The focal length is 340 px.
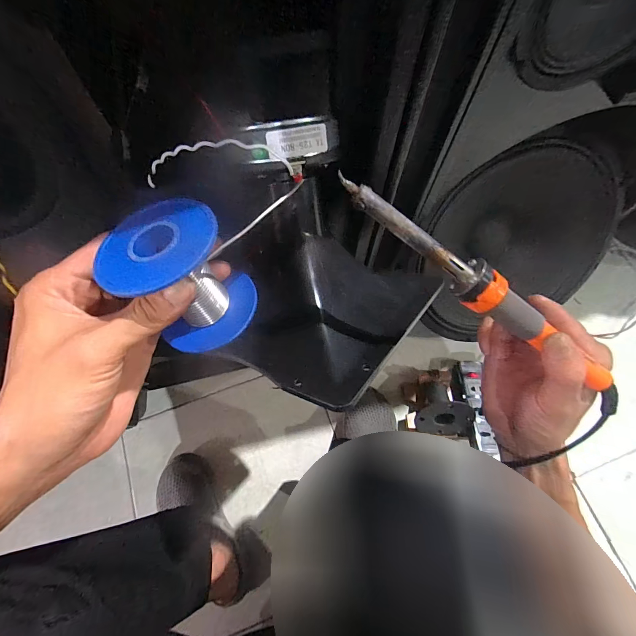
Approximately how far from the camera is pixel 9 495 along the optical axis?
0.547ft

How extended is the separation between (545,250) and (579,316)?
28.3 cm

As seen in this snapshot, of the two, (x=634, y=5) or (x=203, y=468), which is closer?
(x=634, y=5)

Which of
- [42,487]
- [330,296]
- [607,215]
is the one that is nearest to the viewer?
[42,487]

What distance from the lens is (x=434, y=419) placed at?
24.78 inches

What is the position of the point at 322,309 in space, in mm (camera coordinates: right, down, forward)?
(3, -6, 251)

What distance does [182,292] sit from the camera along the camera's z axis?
0.537 feet

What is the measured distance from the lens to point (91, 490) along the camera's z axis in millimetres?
615

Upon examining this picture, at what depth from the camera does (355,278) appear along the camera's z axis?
28.5cm

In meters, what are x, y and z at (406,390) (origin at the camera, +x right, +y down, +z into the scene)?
(0.178, 0.147, 0.676)

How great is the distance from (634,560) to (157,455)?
0.922 metres

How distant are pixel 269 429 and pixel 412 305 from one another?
1.627 ft

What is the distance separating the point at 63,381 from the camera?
157 millimetres

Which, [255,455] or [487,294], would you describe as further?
[255,455]

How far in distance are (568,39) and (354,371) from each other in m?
0.334

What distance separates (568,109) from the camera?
0.343 meters

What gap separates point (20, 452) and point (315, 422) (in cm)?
55.9

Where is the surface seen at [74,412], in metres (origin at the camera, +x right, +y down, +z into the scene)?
(-0.115, 0.045, 0.158)

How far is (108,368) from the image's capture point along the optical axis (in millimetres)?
164

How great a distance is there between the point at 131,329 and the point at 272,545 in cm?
59.9

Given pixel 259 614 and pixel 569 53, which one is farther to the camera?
pixel 259 614

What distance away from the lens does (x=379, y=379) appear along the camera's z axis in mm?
697

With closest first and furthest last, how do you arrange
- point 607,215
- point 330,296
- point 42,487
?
point 42,487, point 330,296, point 607,215
